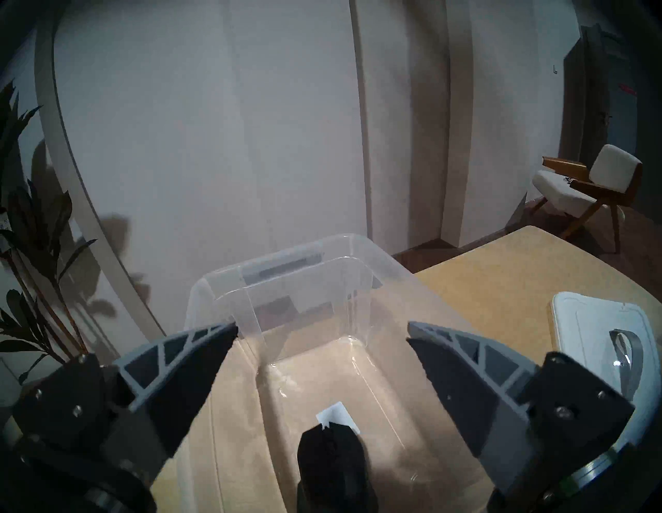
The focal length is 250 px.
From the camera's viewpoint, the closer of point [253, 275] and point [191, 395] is point [191, 395].
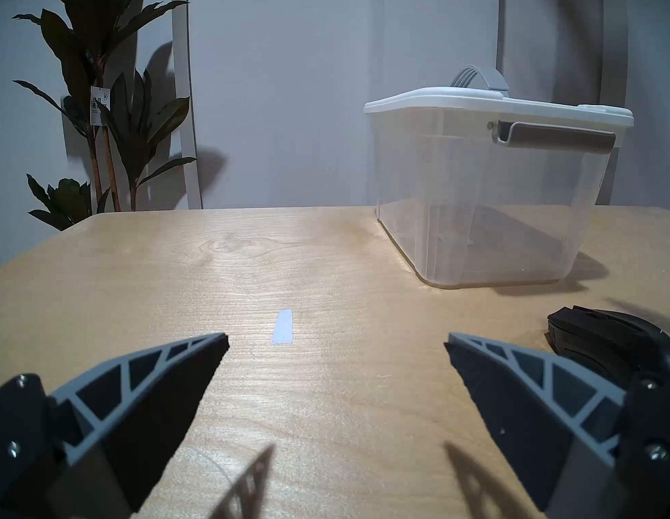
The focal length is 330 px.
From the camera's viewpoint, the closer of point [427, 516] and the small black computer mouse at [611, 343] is point [427, 516].
